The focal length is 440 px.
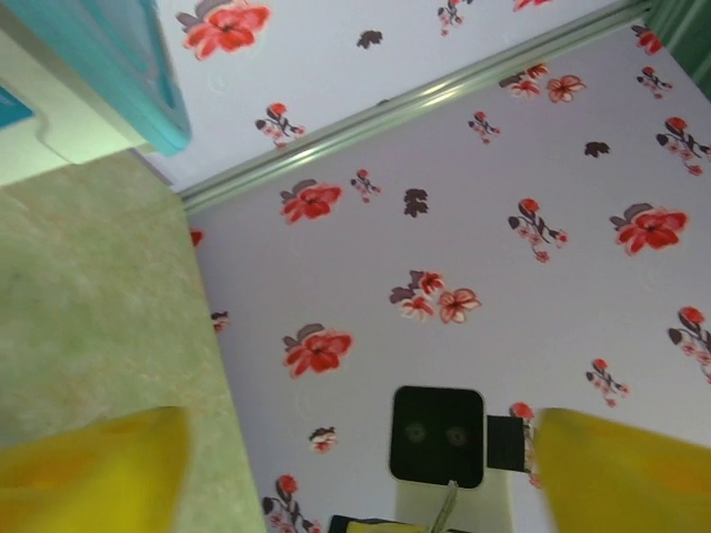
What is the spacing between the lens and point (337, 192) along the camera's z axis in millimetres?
811

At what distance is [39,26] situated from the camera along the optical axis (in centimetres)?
20.3

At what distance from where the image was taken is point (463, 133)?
0.807 m

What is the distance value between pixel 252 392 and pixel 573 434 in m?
0.695

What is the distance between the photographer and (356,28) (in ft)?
2.143

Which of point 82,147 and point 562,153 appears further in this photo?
point 562,153

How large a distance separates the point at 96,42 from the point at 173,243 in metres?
0.486

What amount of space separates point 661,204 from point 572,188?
0.139m

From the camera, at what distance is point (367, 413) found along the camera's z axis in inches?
26.82

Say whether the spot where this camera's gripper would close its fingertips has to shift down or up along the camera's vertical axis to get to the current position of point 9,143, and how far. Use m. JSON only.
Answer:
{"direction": "up", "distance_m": 0.107}

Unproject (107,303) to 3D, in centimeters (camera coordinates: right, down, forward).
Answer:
(-25.8, 3.9, 45.0)

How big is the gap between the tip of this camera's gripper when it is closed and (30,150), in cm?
30.2

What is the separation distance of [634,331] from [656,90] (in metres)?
0.443

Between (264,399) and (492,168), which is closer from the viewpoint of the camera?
(264,399)

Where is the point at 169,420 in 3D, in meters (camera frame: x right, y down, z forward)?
(-0.037, 0.031, 0.086)

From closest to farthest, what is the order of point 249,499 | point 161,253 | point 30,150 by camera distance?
point 30,150 < point 249,499 < point 161,253

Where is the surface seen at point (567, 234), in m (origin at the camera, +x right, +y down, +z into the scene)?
(0.352, -0.052, 0.723)

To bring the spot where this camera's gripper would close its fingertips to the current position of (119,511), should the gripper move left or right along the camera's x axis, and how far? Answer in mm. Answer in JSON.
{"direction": "left", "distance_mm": 39}

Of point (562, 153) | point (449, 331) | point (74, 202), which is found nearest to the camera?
point (74, 202)

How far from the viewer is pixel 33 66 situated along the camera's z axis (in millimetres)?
226

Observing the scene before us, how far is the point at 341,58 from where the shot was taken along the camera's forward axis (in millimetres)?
691

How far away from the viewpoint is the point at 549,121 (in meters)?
0.788

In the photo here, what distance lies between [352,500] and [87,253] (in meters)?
0.494

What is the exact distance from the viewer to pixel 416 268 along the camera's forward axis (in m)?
0.744

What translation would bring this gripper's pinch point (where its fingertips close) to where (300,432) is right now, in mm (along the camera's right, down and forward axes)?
(-88, 232, 591)

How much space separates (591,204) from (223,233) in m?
0.654

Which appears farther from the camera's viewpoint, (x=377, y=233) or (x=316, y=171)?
(x=316, y=171)
